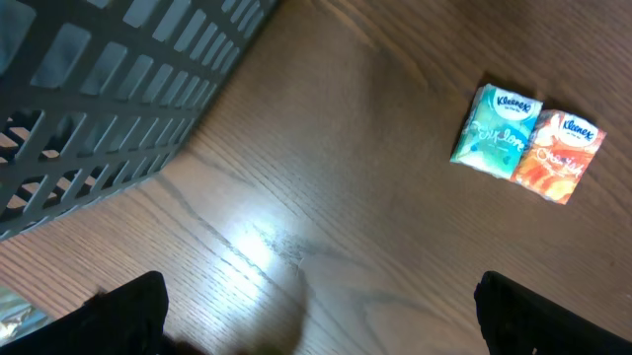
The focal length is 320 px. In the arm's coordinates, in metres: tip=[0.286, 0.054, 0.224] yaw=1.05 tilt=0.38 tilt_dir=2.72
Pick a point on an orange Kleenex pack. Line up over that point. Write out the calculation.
Orange Kleenex pack: at (567, 139)
Spot straight below the gripper: (326, 193)
Offset right in the picture ≈ 0.211 m
Offset up in the picture ≈ 0.056 m
Picture right, in the arm's axes = (cos(yaw), sin(yaw)) = (cos(1.05), sin(1.05)) = (0.498, 0.867)
Picture up, in the arm's axes = (-sin(yaw), cos(yaw)) = (-0.867, 0.498)
Move = offset right × picture right + offset up × picture up = 0.211 × (0.498, 0.867) + 0.056 × (-0.867, 0.498) = (0.057, 0.211) m
New position = tip + move = (0.286, 0.054) + (0.057, 0.211) = (0.343, 0.265) m
Distance to move = √(0.057² + 0.211²) = 0.219 m
Lined up before moving (within 0.02 m)? 0.219 ≥ 0.02, so no
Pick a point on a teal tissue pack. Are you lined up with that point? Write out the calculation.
Teal tissue pack: at (492, 144)
Spot straight below the gripper: (326, 193)
Offset right in the picture ≈ 0.146 m
Offset up in the picture ≈ 0.050 m
Picture right, in the arm's axes = (cos(yaw), sin(yaw)) = (cos(1.05), sin(1.05)) = (0.498, 0.867)
Picture up, in the arm's axes = (-sin(yaw), cos(yaw)) = (-0.867, 0.498)
Move = offset right × picture right + offset up × picture up = 0.146 × (0.498, 0.867) + 0.050 × (-0.867, 0.498) = (0.029, 0.151) m
New position = tip + move = (0.286, 0.054) + (0.029, 0.151) = (0.315, 0.205) m
Distance to move = √(0.029² + 0.151²) = 0.154 m
Lined up (within 0.02 m)? 0.154 ≥ 0.02, so no
